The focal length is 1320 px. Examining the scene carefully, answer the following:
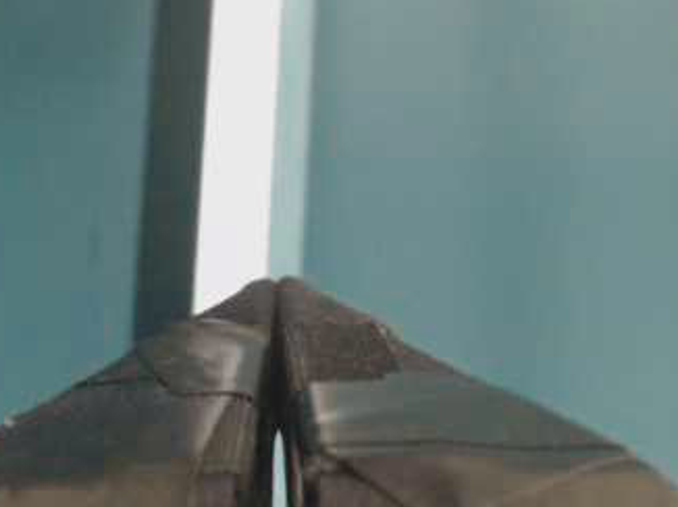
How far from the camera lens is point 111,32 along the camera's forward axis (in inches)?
13.62

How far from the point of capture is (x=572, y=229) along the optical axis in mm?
354

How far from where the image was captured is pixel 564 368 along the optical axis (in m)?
0.348

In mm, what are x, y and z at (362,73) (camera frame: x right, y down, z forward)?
(6, -48, 354)

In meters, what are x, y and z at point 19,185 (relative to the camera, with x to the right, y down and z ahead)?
(-0.082, -0.017, 0.336)

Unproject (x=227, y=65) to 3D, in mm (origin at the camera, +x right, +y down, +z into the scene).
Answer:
(-29, -49, 344)

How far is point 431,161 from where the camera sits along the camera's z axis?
1.155 feet

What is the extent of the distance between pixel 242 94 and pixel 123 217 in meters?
0.044

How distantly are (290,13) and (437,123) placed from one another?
1.94 inches

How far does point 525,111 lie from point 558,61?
0.017 metres

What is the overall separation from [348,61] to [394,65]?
0.041ft

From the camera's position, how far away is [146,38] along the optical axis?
0.347m

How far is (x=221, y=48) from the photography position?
1.132ft

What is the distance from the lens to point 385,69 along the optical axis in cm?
35.5

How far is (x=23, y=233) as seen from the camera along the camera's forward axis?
335mm

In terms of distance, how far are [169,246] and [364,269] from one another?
51mm

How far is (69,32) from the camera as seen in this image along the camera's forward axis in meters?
0.345

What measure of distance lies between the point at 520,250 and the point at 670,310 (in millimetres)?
43
